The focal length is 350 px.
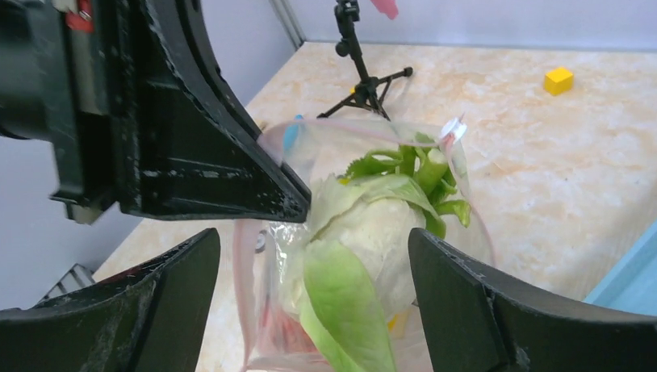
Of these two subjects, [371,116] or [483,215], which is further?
[371,116]

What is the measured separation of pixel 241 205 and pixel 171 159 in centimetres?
3.9

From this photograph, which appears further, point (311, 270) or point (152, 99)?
point (311, 270)

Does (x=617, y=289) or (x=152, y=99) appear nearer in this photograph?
(x=152, y=99)

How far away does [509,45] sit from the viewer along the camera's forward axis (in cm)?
62.3

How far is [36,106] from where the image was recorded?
13.3cm

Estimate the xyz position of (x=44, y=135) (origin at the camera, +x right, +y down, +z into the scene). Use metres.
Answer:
(-0.119, -0.021, 0.143)

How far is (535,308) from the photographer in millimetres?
68

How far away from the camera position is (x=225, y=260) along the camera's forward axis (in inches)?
21.36

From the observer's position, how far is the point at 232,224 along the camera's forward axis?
22.93 inches

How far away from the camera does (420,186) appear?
20.9 cm

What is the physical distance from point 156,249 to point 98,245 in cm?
18.3

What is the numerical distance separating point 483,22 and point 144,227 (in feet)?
2.419

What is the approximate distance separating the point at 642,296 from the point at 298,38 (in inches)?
33.58

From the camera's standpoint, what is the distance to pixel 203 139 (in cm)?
15.5

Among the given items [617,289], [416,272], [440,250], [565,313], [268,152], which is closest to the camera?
[565,313]

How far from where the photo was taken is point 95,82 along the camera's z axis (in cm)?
12.2

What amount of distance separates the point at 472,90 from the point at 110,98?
1.822 feet

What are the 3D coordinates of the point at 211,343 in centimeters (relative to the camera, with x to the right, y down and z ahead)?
(-15.6, 21.1, 46.3)

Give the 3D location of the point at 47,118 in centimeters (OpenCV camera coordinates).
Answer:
(-10.3, -2.5, 12.5)

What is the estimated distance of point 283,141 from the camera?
17.8 cm

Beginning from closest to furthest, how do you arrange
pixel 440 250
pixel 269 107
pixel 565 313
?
1. pixel 565 313
2. pixel 440 250
3. pixel 269 107

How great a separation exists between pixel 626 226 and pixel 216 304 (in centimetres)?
50.9
